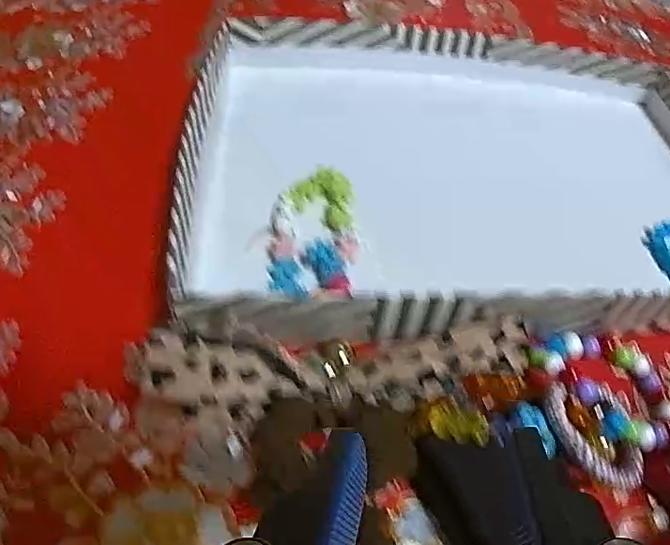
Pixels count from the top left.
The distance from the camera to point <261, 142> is 32 cm.
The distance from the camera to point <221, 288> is 26 cm.
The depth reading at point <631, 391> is 24 cm.
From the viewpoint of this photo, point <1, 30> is 43 cm away.
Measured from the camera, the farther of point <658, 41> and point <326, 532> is point <658, 41>.
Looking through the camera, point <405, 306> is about 22 cm away.
